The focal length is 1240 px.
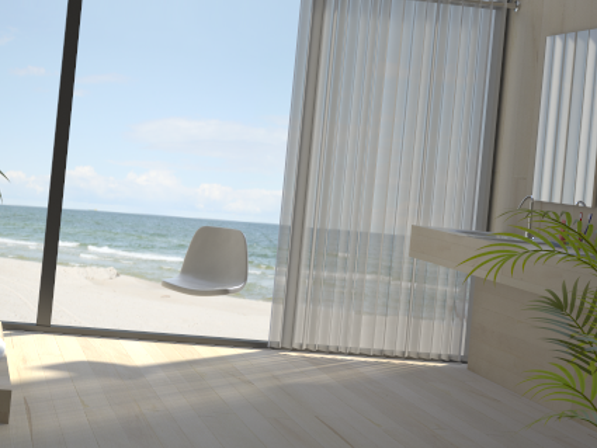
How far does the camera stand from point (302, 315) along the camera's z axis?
6.97m

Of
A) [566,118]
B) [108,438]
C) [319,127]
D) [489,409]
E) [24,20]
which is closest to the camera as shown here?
[108,438]

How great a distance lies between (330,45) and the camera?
271 inches

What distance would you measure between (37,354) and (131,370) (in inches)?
19.5

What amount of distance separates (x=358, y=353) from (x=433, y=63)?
1683 millimetres

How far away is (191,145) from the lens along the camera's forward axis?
17.1m

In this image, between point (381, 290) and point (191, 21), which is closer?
point (381, 290)

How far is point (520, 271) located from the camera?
5.68 metres

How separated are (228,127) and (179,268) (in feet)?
6.79

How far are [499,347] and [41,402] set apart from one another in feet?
9.00

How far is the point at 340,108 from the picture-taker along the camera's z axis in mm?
6979

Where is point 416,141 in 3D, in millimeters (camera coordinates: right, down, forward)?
(658, -470, 7110)

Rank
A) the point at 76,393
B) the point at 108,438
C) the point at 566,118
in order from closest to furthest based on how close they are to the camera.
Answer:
the point at 108,438 → the point at 76,393 → the point at 566,118

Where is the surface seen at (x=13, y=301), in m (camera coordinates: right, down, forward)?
(-3.88, 1.06, 16.76)

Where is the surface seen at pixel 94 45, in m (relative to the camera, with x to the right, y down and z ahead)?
(-2.78, -2.44, 16.77)

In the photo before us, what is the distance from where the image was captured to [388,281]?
23.2ft

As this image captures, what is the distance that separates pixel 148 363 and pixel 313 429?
1.33 m

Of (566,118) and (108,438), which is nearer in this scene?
(108,438)

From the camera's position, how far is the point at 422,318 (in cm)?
719

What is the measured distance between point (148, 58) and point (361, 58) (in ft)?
33.9

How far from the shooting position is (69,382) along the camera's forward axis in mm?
5447

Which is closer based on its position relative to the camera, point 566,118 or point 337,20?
point 566,118

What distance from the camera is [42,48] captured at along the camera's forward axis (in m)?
16.6
